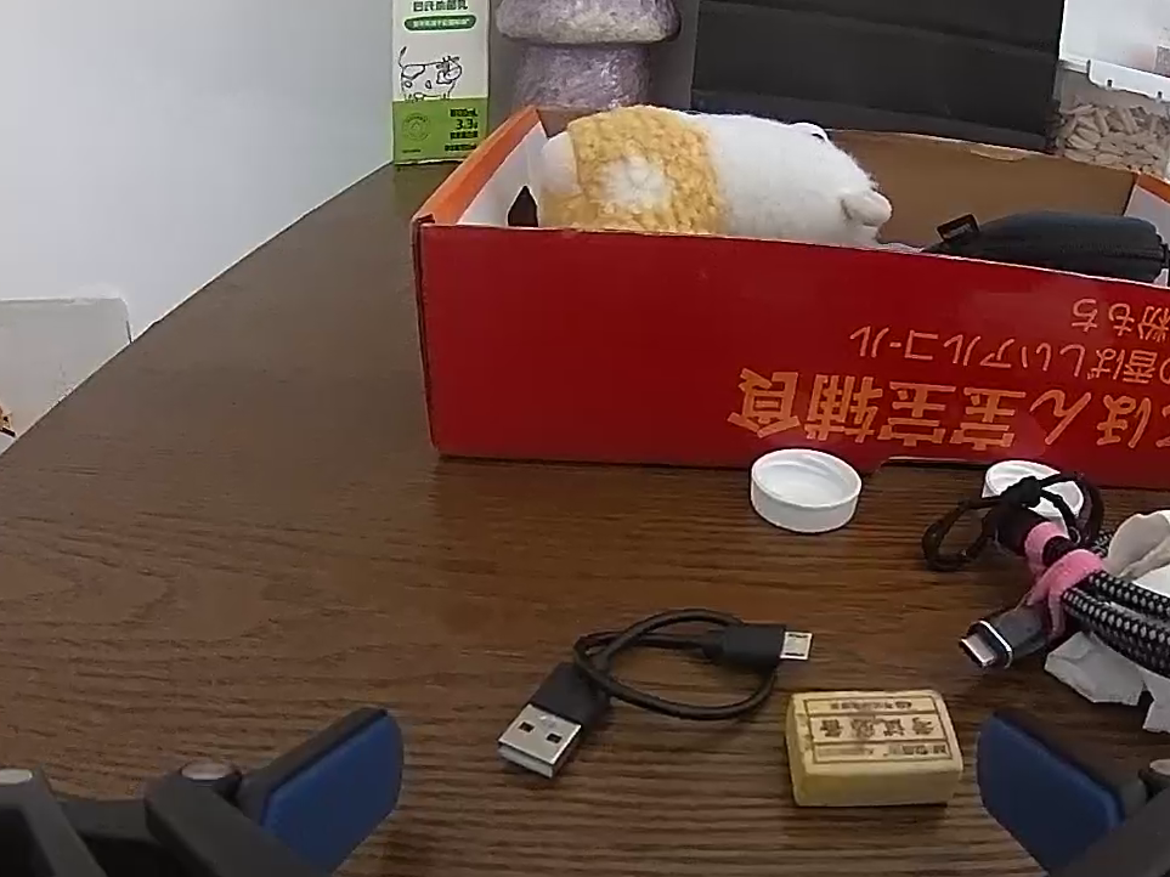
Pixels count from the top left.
Input: Suppose someone exchanges the positions of the black pouch and the plush toy; where would the plush toy sit relative to the black pouch in the photo, left or right?
Output: Right
Input: If this photo were printed mirror-reversed across a two-page spread, which page would the white cap located at <806, 491> be on, right or left?
Output: Left
Input: In a left-to-right mirrored copy of this picture, which half holds the white cap located at <806, 491>: left or right?
Output: Left
Input: Is the sign of range_to(the yellow eraser) minus range_to(the plush toy) negative or positive?
Output: Negative
Input: Would the black pouch lead if the yellow eraser and the black pouch got reeled in toward the camera together?
Output: No
Input: Which direction, right or left, is a sideways-moving arm going if it passes over the black pouch before the yellow eraser?
Output: Left
